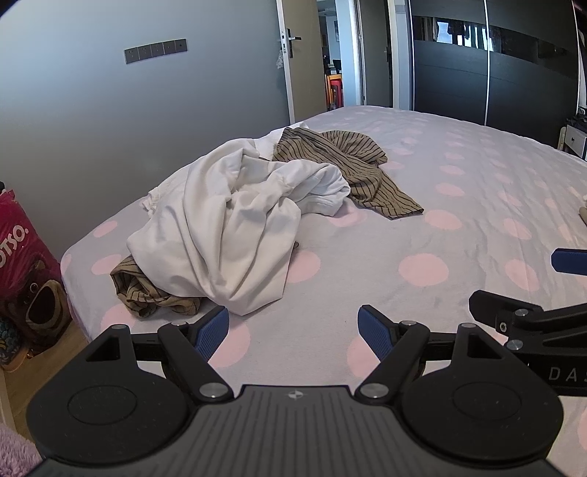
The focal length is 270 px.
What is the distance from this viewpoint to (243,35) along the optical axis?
1499 mm

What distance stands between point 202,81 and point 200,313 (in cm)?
165.8

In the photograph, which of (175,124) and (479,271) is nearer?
(479,271)

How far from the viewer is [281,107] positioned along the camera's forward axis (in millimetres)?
2041

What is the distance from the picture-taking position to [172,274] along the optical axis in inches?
12.18

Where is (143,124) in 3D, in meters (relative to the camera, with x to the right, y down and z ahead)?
(-0.856, -0.681, 1.269)

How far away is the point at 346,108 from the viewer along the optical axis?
4.814ft

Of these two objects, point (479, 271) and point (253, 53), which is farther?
point (253, 53)

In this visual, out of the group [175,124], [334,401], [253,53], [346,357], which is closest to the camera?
[334,401]

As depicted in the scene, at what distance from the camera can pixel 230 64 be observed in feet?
5.05

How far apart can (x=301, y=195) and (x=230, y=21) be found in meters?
1.76

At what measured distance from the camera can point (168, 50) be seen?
1180 millimetres

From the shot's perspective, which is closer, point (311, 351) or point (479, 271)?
point (311, 351)

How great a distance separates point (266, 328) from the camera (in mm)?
313

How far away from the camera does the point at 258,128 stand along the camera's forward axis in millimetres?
1945

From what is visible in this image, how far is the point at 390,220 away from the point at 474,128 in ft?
3.62

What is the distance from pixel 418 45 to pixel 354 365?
261.8 centimetres

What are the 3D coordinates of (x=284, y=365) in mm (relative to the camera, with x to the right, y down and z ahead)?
(-11, 128, 271)

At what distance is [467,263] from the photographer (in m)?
0.35

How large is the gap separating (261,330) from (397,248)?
234 millimetres

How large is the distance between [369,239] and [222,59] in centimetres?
173.5

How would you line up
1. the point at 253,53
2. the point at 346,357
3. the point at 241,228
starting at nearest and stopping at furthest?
the point at 346,357
the point at 241,228
the point at 253,53

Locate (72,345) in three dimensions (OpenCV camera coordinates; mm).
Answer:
(-917, 413, 790)
